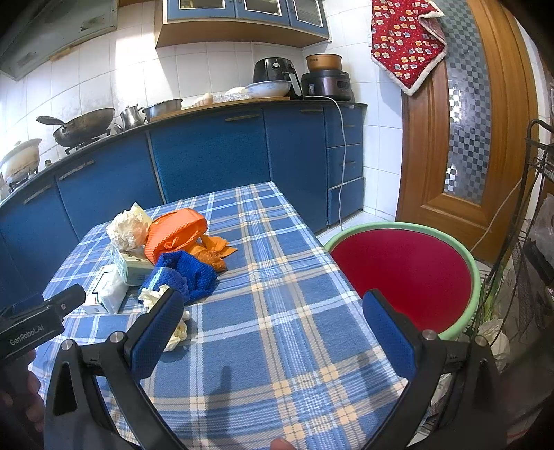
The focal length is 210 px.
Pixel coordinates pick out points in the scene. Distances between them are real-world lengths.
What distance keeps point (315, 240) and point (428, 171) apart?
107.3 cm

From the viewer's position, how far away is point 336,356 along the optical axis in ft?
0.469

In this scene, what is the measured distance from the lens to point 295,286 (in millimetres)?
218

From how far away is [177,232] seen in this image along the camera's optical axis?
237 millimetres

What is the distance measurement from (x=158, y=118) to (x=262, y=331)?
0.759 m

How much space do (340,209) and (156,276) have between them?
1.268m

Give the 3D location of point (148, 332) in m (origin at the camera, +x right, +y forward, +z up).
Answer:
(-0.051, 0.068, -0.042)

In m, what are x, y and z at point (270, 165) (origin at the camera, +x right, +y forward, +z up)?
(-0.015, 0.908, 0.278)

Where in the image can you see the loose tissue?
(179, 330)

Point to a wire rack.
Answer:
[526, 178]

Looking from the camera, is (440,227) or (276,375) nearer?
(276,375)

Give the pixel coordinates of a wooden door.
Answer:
(467, 121)

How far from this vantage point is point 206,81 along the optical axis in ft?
3.293

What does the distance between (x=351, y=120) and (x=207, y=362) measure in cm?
133.9

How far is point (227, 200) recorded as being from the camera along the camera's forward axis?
46.7 cm

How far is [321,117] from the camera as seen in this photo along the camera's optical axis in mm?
970

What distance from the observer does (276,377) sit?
0.444 feet

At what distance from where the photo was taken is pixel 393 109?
976mm

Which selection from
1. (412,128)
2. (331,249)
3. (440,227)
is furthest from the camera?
(440,227)

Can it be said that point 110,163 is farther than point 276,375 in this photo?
Yes
